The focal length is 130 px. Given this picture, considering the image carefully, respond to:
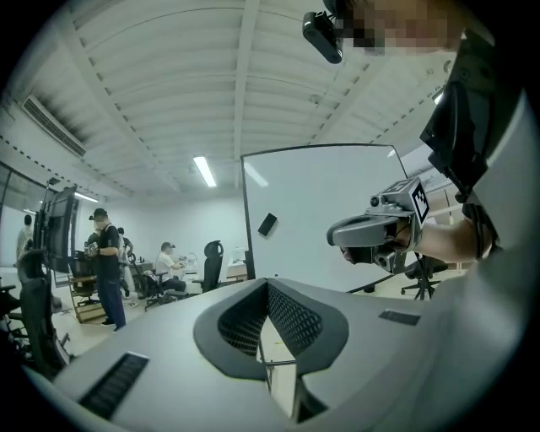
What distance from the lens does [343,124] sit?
189.2 cm

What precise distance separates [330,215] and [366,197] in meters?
0.287

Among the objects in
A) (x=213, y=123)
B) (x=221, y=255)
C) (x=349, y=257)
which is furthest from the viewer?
(x=213, y=123)

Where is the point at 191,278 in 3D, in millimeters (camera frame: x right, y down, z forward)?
(-1676, 1459, 2451)

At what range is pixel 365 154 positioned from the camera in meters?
0.719

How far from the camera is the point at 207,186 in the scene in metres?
3.586

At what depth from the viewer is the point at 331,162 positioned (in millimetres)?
717

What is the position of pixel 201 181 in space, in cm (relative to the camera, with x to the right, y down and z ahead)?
(-189.2, -91.3, 341.1)

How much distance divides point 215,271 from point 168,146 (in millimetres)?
2329

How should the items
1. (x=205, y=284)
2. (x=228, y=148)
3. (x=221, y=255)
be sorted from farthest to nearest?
(x=228, y=148), (x=221, y=255), (x=205, y=284)

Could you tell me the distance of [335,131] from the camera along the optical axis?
2078 mm

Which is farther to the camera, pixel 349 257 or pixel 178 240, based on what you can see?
pixel 178 240

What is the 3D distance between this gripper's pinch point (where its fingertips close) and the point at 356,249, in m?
0.173

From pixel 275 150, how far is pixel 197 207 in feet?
10.954

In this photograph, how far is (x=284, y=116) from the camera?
1742 mm

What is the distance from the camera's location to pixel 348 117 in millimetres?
1727

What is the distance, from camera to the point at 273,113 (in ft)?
5.445

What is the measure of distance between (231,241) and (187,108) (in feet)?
10.133

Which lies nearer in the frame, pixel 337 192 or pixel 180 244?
pixel 337 192

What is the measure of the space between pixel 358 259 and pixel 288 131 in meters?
2.460

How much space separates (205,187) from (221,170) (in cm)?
95.0

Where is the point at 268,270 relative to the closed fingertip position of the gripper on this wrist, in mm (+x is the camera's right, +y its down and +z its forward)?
(3, 239, 509)

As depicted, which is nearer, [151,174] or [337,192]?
[337,192]

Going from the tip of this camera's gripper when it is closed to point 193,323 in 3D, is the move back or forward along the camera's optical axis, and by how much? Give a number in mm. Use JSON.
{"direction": "back", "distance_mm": 57}

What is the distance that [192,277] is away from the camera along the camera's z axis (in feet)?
8.180

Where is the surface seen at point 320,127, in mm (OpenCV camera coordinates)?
(993, -1587, 2005)

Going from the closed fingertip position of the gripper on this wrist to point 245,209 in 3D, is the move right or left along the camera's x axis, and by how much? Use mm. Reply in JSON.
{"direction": "left", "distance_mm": 121}
